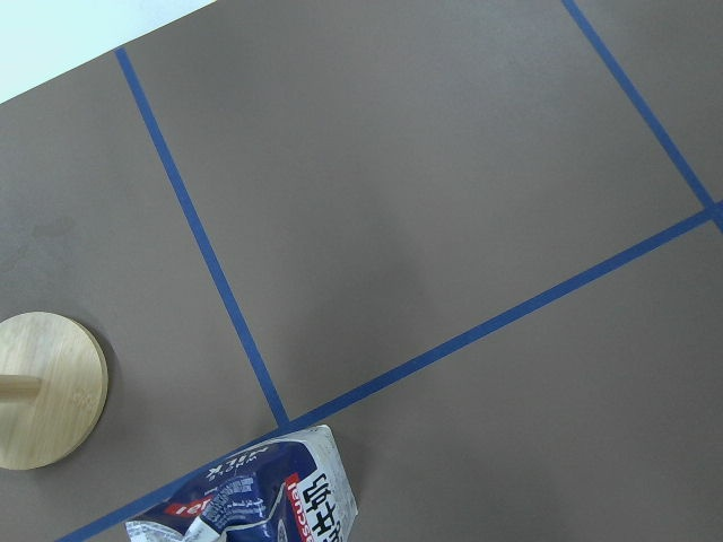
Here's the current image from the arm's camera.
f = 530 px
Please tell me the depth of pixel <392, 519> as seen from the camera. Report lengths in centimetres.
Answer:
40.8 centimetres
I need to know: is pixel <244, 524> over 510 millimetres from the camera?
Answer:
No
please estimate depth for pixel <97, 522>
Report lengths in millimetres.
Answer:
421 millimetres
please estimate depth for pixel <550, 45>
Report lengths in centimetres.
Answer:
48.3 centimetres
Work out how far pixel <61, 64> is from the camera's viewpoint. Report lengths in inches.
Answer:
20.1 inches
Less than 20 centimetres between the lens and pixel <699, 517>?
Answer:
No
